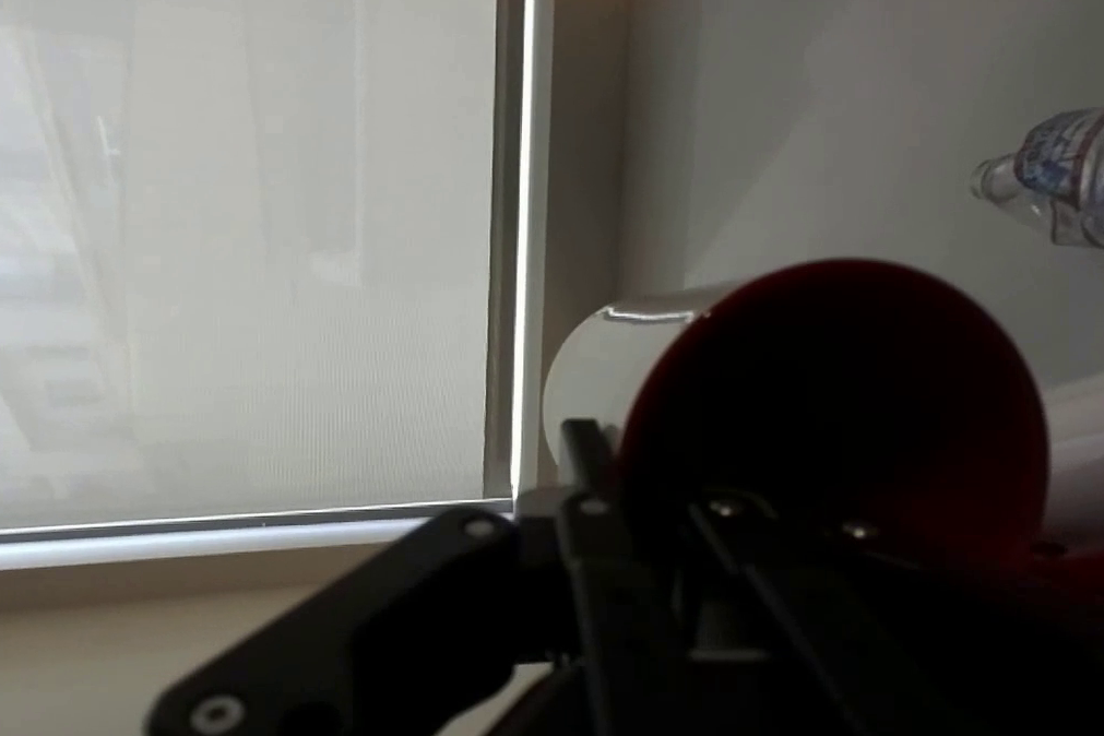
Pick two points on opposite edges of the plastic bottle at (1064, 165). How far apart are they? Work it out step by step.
Physical size ≈ 7.1 cm
Endpoints: (1064, 114), (1064, 244)
Size in the image = 244 − 114 = 130 px
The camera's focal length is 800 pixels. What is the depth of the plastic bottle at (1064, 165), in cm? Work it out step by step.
Distance from the camera = focal length × physical size / size in the image = 800 × 7.1 / 130 = 43.7 cm
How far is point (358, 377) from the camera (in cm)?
116.7
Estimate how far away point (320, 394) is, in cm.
116.9
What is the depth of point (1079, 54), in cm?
48.1
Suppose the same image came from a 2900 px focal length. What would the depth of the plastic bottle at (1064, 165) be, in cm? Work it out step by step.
Distance from the camera = focal length × physical size / size in the image = 2900 × 7.1 / 130 = 158.4 cm
